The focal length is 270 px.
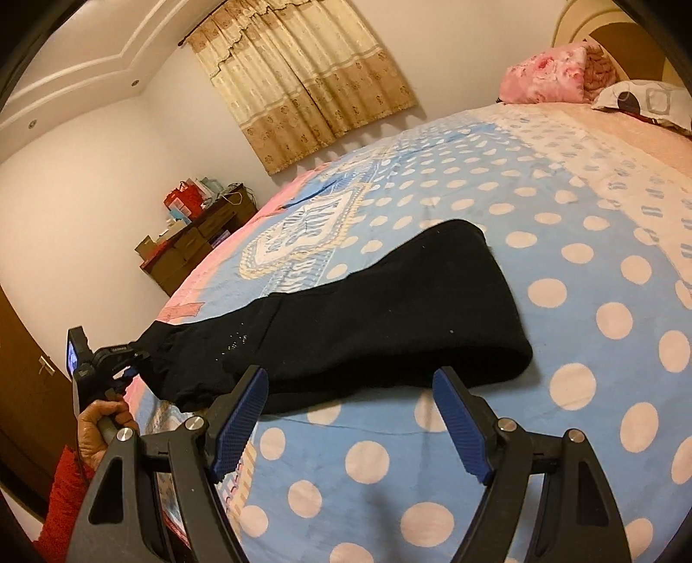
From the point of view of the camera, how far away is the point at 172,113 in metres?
1.906

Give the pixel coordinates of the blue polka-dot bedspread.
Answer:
(584, 390)

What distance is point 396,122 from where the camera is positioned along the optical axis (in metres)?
1.831

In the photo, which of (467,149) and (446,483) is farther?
(467,149)

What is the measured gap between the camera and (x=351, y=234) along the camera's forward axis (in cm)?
41.8

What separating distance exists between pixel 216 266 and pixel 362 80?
193.3 centimetres

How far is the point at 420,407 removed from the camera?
0.533 feet

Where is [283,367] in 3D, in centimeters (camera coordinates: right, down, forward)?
(-5.5, 5.8, 21.6)

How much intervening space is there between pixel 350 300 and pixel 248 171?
2.670 m

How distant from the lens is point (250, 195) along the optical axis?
249.5cm

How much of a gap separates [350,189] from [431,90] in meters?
1.792

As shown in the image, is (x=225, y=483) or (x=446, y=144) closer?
(x=225, y=483)

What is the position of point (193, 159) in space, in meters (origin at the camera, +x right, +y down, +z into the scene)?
(-1.717, -1.539, 2.272)

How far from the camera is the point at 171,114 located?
1.910 metres

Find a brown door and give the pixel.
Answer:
[26, 368]

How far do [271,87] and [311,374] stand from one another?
8.140 feet

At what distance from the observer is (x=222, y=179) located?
2.422 metres

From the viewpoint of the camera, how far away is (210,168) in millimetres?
2343

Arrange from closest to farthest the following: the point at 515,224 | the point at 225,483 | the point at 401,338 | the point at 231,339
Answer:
1. the point at 401,338
2. the point at 225,483
3. the point at 515,224
4. the point at 231,339
